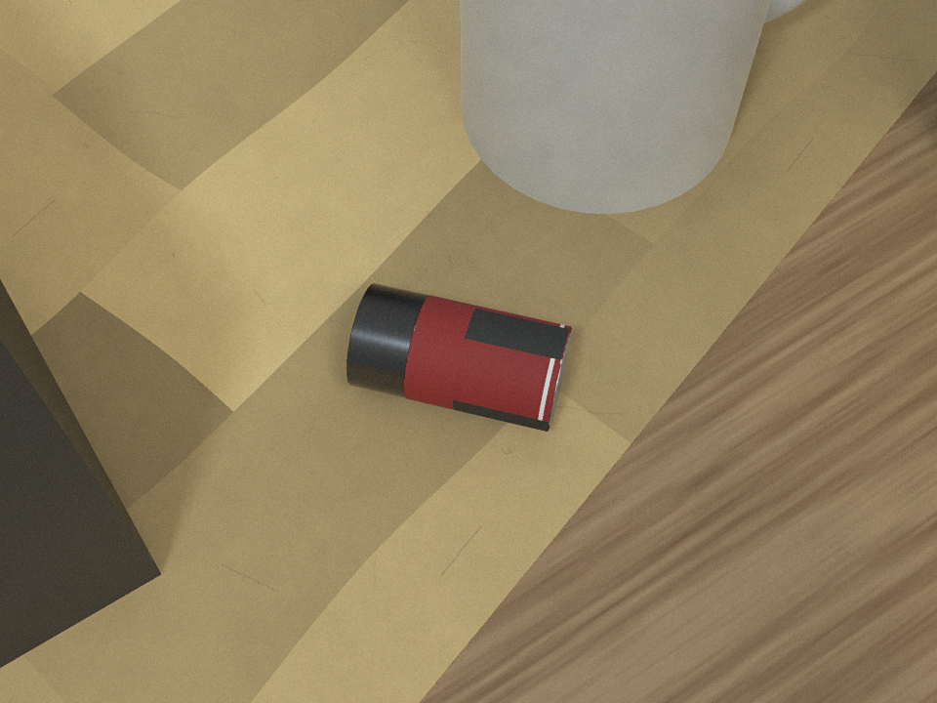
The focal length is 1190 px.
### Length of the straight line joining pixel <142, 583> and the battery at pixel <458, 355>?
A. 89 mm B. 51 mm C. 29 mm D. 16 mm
A.

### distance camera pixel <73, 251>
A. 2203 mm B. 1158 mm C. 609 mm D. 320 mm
D.

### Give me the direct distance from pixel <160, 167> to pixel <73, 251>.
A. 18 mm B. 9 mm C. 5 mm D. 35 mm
D.

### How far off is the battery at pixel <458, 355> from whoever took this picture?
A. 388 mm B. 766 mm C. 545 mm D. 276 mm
D.

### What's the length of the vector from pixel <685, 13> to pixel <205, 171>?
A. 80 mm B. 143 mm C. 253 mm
B.

